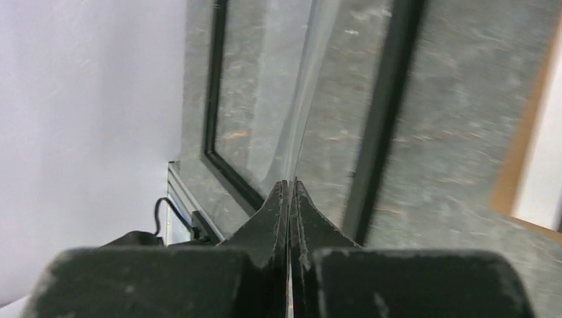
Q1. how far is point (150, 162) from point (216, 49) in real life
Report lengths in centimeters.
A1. 37.5

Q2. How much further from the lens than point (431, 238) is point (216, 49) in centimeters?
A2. 26.4

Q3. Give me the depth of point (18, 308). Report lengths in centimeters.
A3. 42.7

